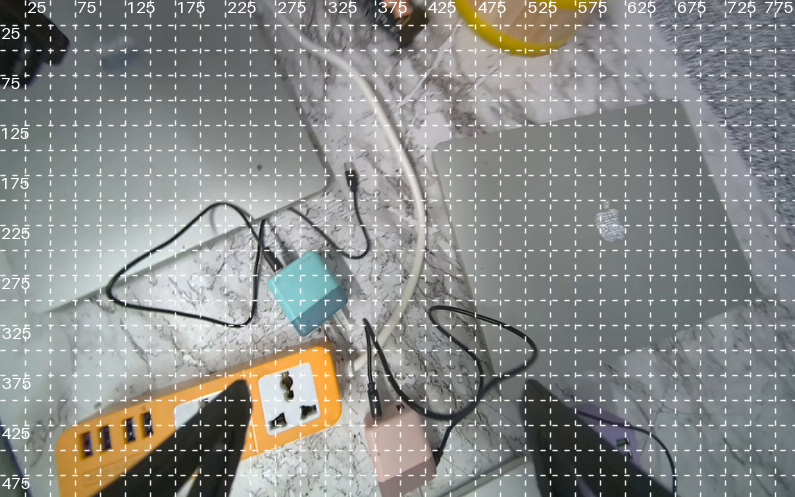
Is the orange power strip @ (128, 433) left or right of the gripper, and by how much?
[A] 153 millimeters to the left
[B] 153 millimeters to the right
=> A
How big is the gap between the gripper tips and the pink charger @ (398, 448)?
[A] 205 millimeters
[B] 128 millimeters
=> B
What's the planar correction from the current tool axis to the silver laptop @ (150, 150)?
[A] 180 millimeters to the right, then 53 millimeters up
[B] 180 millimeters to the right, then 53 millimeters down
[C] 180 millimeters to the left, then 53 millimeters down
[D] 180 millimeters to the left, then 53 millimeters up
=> D
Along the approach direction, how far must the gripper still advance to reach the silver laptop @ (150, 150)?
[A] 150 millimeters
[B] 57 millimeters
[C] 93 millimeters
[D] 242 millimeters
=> A
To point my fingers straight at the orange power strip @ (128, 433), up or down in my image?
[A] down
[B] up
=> A
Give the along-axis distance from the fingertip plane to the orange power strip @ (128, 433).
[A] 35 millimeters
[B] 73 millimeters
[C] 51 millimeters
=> A
